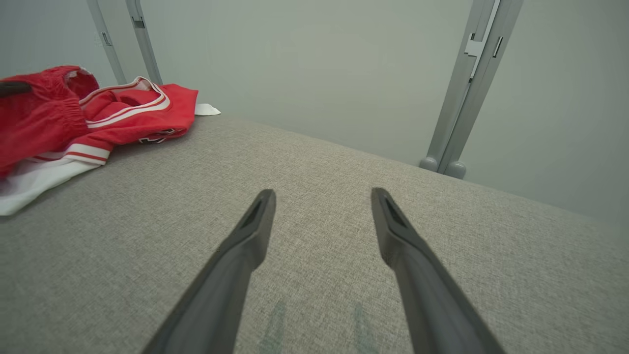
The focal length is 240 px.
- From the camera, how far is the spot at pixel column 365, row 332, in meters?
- 0.127 m
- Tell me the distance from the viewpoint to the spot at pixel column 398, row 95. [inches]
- 19.5 in
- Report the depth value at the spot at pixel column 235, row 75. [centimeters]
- 64.8 cm
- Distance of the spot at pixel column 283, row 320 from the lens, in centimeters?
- 13.1 cm
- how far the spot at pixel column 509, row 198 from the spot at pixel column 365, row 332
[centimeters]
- 21.4 cm
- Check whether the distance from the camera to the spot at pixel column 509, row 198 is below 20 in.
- yes
